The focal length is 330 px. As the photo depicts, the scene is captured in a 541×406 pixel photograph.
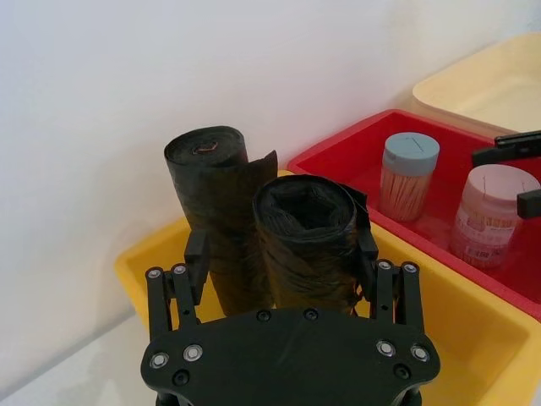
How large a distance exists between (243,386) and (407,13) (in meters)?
0.458

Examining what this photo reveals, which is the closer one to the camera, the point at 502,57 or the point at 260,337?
the point at 260,337

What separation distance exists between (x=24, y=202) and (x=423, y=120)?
15.04 inches

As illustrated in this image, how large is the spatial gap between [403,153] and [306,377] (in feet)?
0.861

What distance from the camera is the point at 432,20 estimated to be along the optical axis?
17.54 inches

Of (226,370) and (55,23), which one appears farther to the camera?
(55,23)

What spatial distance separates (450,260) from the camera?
23.1 cm

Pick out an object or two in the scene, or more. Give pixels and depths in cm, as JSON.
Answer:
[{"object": "red bin", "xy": [338, 141], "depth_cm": 37.1}, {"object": "garbage bag", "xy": [308, 271], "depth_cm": 15.1}, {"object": "pink-lidded jar", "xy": [494, 216], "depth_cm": 25.4}, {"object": "blue-lidded toothpick jar", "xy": [408, 177], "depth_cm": 31.2}, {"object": "yellow bin", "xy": [139, 258], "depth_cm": 26.0}, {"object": "cream tray", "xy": [483, 76], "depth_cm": 54.3}]

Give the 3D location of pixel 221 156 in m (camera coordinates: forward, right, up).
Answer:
(0.186, -0.027, 0.026)

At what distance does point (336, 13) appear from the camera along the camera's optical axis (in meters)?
0.321

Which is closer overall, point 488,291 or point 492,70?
point 488,291

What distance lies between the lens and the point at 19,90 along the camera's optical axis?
18.9cm

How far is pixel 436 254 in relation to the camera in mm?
235

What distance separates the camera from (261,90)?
0.962 feet

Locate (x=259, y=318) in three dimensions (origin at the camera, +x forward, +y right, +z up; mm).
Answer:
(115, -4, -39)

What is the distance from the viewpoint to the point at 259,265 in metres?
0.226

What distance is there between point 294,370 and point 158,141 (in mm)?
208

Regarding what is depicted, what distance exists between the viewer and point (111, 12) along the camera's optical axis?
0.652 ft
